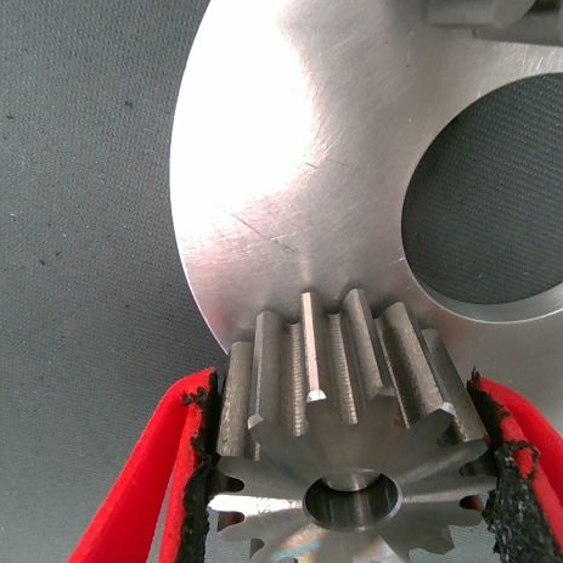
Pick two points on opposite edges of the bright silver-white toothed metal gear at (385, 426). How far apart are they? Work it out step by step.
True span: about 4.2 cm
Edge pixels: (220, 426), (482, 426)
Apparent span = 482 - 220 = 262 px
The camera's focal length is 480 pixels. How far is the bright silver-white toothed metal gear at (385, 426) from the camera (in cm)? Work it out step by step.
Distance from the camera = focal length * true span / apparent span = 480 * 4.2 / 262 = 7.7 cm
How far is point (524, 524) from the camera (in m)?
0.070
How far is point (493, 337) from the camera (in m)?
0.110
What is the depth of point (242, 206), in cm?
9.2
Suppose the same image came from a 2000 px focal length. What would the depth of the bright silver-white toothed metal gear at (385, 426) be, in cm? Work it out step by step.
Distance from the camera = focal length * true span / apparent span = 2000 * 4.2 / 262 = 32.1 cm
